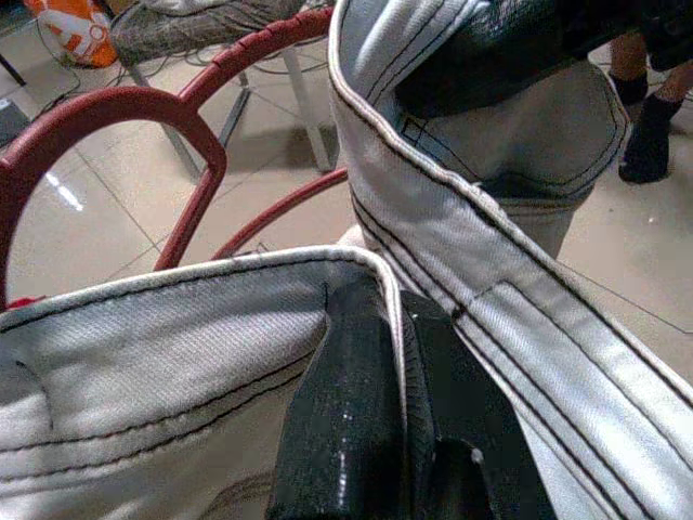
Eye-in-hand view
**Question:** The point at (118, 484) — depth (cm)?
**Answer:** It's about 9.0 centimeters away.

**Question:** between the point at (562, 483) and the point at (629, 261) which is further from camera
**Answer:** Farther: the point at (629, 261)

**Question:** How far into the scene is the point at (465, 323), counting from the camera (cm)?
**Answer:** Maybe 9.9 centimeters.

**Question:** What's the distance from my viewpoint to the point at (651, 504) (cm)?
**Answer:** Depth: 8.1 centimeters.

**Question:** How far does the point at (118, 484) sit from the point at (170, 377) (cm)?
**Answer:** ~2.5 centimeters

